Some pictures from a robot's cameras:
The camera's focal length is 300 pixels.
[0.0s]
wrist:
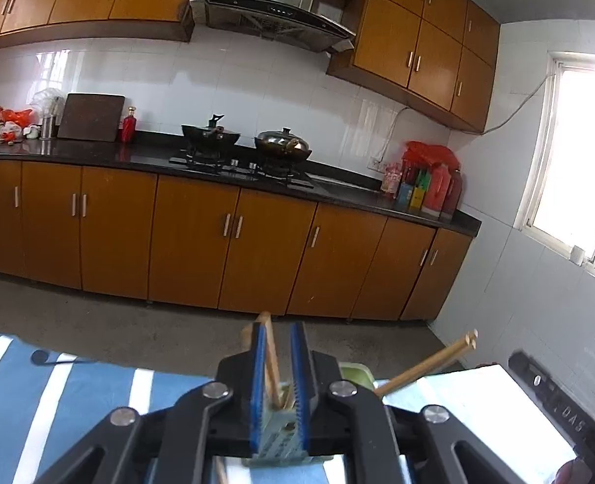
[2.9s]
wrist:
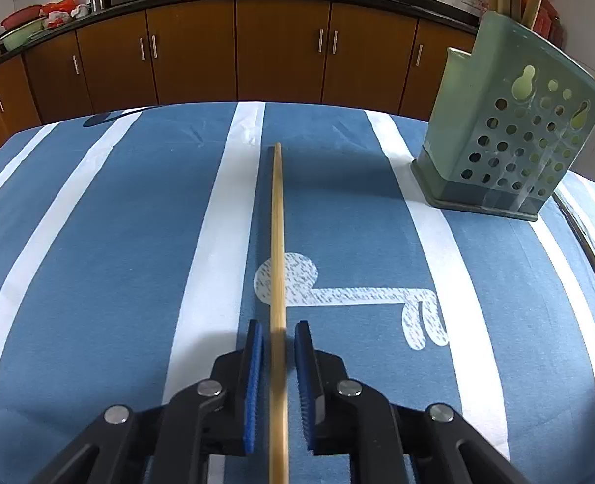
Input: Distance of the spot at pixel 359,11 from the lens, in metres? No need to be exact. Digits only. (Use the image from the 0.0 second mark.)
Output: 1.4
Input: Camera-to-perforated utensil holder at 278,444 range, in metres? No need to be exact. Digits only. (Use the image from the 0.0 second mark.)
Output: 0.3
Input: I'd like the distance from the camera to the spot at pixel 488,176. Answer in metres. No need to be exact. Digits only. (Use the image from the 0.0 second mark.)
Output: 1.8
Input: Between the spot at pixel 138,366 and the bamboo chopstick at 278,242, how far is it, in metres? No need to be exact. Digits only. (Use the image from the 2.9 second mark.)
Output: 0.1
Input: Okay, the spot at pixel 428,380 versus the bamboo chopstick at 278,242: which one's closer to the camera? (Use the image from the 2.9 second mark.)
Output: spot at pixel 428,380
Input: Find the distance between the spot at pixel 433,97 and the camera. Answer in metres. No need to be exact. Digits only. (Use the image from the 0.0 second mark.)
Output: 1.6
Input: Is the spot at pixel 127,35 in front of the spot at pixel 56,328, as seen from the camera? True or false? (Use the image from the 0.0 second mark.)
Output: False.
